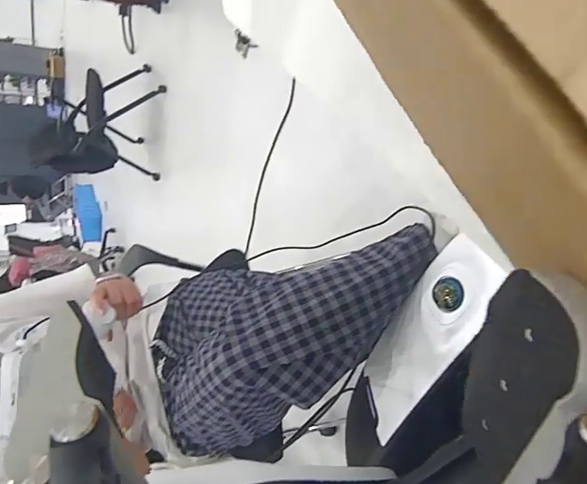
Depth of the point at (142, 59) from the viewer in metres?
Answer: Around 3.11 metres.
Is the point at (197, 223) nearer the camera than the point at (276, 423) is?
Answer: Nope.
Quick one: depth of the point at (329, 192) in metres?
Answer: Around 1.53 metres.
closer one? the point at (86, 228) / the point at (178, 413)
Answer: The point at (178, 413).
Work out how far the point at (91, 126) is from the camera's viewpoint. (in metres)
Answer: Around 2.87 metres.
